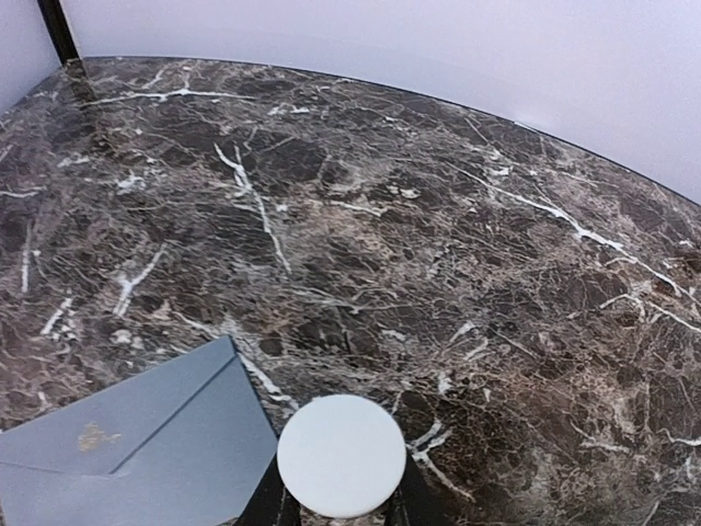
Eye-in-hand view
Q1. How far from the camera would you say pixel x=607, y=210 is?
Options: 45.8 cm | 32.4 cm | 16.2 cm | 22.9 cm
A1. 32.4 cm

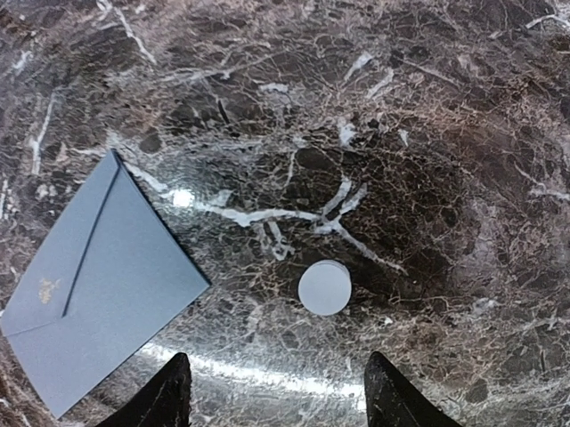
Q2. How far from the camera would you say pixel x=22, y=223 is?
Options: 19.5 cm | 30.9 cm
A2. 19.5 cm

